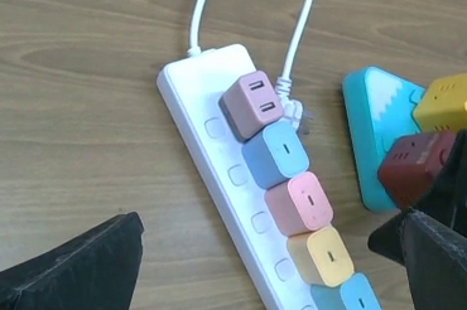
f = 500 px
1. Of two statements, 'the yellow plug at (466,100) is left of the centre' and 'the yellow plug is right of the centre', which is true, the second or the first?
the second
2. Would a robot that believes the yellow plug is further right than the power strip in this view be mistaken?
no
